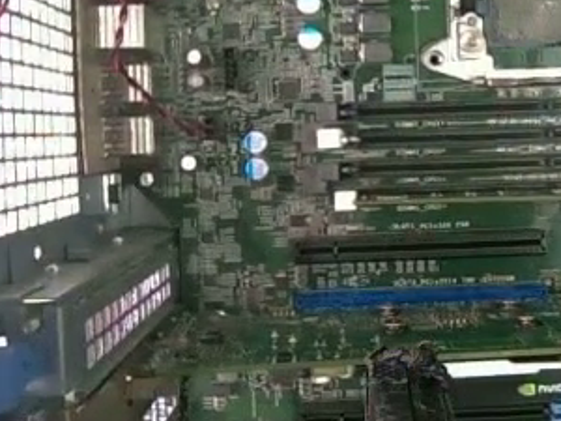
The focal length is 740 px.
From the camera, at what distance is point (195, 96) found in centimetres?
26.8

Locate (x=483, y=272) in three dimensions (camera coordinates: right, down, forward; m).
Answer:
(0.074, 0.023, 0.264)

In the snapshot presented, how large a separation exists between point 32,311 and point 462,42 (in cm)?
16.5

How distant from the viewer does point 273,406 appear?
10.95 inches

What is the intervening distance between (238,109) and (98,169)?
0.174 feet

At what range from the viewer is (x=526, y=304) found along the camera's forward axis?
24.7 centimetres

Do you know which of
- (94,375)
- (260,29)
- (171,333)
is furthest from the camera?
(260,29)

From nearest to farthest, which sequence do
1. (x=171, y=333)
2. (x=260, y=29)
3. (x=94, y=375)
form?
1. (x=94, y=375)
2. (x=171, y=333)
3. (x=260, y=29)

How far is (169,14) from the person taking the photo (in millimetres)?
267

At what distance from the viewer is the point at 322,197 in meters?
0.268

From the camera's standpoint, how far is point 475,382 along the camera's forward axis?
0.656ft

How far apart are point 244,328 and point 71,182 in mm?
69

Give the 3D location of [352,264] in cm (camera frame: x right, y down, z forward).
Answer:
(2.6, 2.0, 26.9)

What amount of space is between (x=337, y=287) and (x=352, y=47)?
3.42 inches

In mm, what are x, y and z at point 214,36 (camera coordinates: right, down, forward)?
(-24, -63, 266)

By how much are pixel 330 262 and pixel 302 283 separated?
1.3cm

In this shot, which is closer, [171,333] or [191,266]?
[171,333]

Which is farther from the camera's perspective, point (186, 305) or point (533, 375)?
point (186, 305)

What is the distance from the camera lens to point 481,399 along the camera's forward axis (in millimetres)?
200

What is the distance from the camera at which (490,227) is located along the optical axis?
26.2 cm

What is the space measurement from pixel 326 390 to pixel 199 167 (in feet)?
0.307

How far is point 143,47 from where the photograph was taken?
24.3 cm

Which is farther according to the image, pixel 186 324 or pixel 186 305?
pixel 186 305
